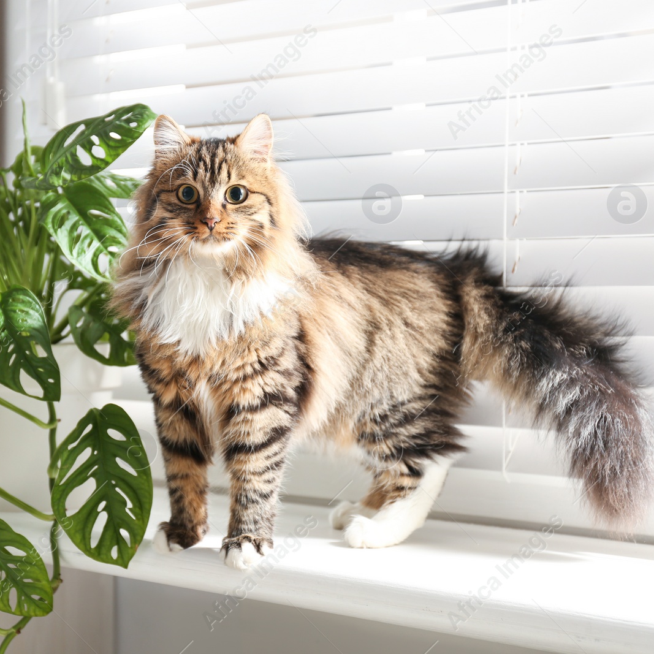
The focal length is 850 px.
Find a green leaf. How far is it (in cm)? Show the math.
Location: (111, 485)
Opposite edges: (99, 410), (109, 563)
Span in pixels = √((109 - 99)² + (563 - 410)²) = 153 px
Actual span ≈ 12.3 cm
Depth = focal length × actual span / span in pixels = 850 × 12.3 / 153 = 68.3 cm
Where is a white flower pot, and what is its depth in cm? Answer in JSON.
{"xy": [18, 436], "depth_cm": 81.8}
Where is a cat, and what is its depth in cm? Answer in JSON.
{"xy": [344, 353], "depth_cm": 75.3}
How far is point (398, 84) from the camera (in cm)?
84.6
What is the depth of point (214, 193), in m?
0.681
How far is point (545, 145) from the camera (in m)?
0.810
